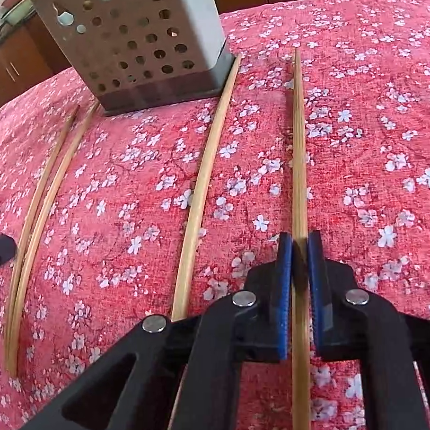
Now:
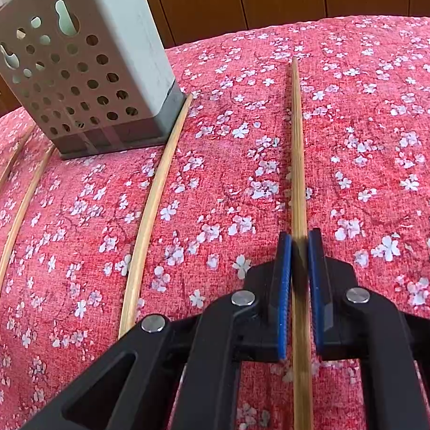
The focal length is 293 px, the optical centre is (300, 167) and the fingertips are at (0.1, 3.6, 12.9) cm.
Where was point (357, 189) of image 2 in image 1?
[401, 131]
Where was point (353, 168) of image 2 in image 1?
[395, 114]
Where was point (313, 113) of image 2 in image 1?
[357, 70]
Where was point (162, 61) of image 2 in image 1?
[216, 20]
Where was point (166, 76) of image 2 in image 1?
[219, 35]
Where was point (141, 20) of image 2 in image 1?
out of view
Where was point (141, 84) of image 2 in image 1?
[200, 38]
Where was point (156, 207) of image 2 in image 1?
[216, 147]
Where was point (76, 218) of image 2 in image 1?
[128, 163]
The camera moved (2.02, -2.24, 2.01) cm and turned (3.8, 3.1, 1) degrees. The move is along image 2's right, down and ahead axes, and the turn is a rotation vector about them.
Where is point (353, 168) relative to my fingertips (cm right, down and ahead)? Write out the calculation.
Match in image 1: (395, 114)
Lens distortion: too large to triangulate
Depth by eye ≈ 15.4 cm
Right of the camera = (x − centre x) × depth ÷ focal length = (353 − 300) × 15.4 ÷ 293 = 2.8 cm
Down from the camera = (y − centre y) × depth ÷ focal length = (168 − 167) × 15.4 ÷ 293 = 0.1 cm
From the fingertips = (right, down, depth) − fingertips = (2.8, 0.1, 15.4) − (0.1, 3.6, 12.9) = (2.7, -3.5, 2.5) cm
Would closing now pinch that exact spot? no
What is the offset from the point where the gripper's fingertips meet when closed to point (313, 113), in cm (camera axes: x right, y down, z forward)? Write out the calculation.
Match in image 1: (357, 70)
Lens distortion: too large to triangulate
Depth by eye ≈ 18.8 cm
Right of the camera = (x − centre x) × depth ÷ focal length = (313 − 300) × 18.8 ÷ 293 = 0.8 cm
Down from the camera = (y − centre y) × depth ÷ focal length = (113 − 167) × 18.8 ÷ 293 = -3.5 cm
From the fingertips = (right, down, depth) − fingertips = (0.8, -3.5, 18.8) − (0.1, 3.6, 12.9) = (0.7, -7.1, 5.9) cm
Would closing now pinch that exact spot? no
